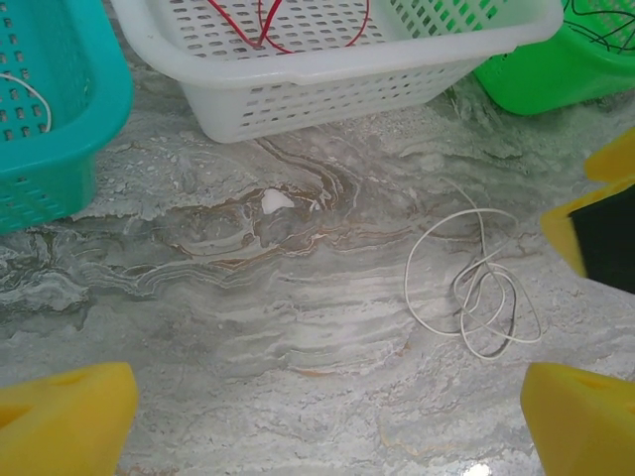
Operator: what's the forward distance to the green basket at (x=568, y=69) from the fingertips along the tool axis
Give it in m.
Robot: 0.233 metres
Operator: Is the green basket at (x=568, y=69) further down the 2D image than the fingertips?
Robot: No
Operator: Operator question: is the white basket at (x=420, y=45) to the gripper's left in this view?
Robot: No
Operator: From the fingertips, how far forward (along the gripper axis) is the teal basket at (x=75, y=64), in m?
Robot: 0.119 metres
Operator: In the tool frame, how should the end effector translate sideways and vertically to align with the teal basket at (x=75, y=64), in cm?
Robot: 11.3 centimetres left and 6.8 centimetres up
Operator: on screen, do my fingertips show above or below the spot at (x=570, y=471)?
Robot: Above
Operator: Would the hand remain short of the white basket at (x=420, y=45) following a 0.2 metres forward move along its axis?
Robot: No
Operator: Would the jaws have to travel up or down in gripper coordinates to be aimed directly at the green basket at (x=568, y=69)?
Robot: Up
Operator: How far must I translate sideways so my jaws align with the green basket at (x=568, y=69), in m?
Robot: 0.171 metres right
